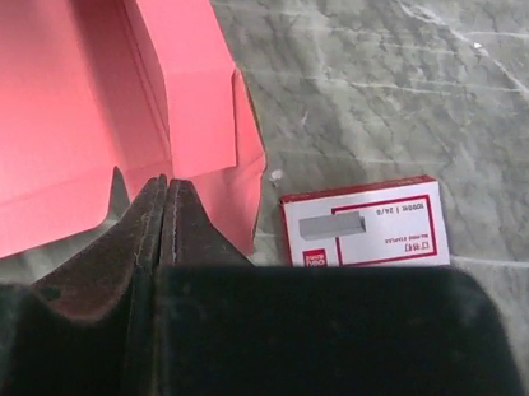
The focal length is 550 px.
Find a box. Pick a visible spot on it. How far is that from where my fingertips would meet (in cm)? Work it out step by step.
Where the fingertips would meet: pixel (170, 191), depth ≈ 14.9 cm
Box: pixel (363, 226), depth ≈ 24.0 cm
Ahead = object depth − fingertip depth = 24.0 − 14.9 = 9.1 cm
Right of the fingertips ≈ 8.0 cm
Down from the fingertips ≈ 2.7 cm
Total distance = √(ahead² + right² + down²) = √(9.1² + 8.0² + 2.7²) = 12.4 cm
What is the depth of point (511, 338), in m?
0.253
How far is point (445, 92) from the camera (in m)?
0.253
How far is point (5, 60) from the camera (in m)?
0.238
